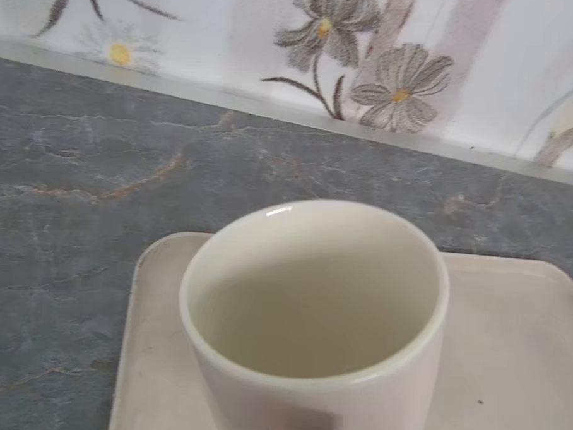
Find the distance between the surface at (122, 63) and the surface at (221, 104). I'd say 10.7 cm.
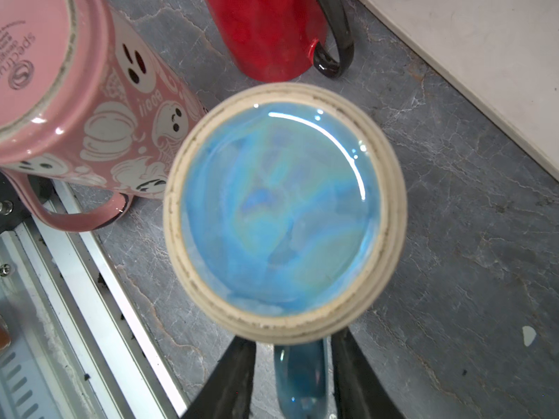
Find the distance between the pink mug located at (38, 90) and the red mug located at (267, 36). I'd say 12.8 cm.
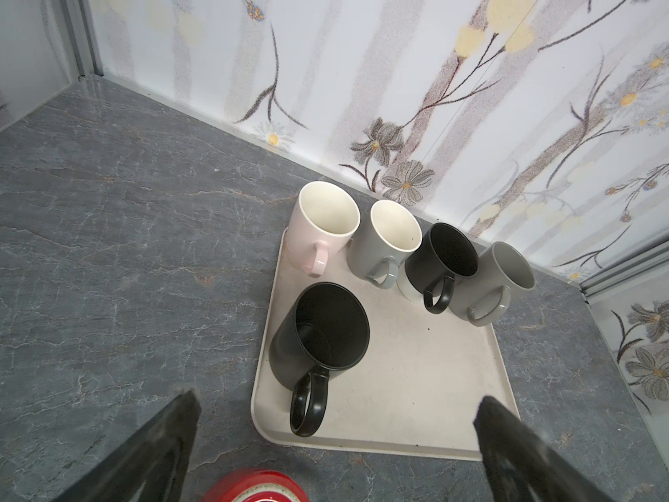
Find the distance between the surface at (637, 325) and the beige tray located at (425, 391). I'd say 62.5 cm.
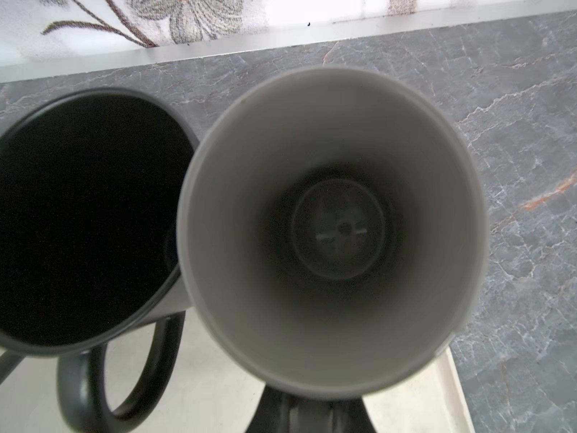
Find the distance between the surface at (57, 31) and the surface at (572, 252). I'd say 47.0 cm.
